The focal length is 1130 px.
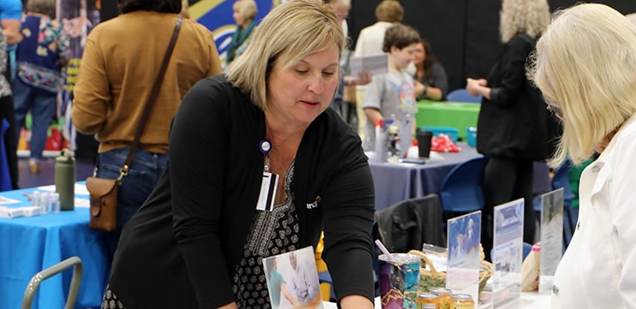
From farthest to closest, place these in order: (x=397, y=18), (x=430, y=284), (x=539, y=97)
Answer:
(x=397, y=18), (x=539, y=97), (x=430, y=284)

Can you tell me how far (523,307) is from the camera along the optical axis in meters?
2.91

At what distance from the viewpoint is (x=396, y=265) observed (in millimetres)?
2394

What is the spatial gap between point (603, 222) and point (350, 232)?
0.75m

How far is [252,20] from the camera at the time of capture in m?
8.78

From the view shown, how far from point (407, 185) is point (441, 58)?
15.0 feet

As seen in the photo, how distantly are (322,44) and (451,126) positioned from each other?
20.4 feet

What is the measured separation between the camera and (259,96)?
226cm

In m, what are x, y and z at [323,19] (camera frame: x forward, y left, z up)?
(2.22, -0.01, 0.26)

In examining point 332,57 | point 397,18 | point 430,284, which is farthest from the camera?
point 397,18

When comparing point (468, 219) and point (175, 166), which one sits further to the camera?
point (468, 219)

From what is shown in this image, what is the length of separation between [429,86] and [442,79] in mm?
123

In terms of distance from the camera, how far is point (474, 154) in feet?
21.5

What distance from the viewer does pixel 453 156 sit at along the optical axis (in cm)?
646

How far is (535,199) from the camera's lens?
251 inches

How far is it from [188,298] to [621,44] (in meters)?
1.12

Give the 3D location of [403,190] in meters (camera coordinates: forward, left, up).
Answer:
(5.87, -0.45, -0.19)

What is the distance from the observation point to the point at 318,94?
86.6 inches

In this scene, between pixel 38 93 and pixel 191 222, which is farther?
pixel 38 93

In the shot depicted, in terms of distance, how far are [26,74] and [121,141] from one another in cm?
521

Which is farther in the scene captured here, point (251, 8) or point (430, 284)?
point (251, 8)

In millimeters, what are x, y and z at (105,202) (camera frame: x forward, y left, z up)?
(3934, 731, -166)

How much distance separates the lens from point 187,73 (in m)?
3.95
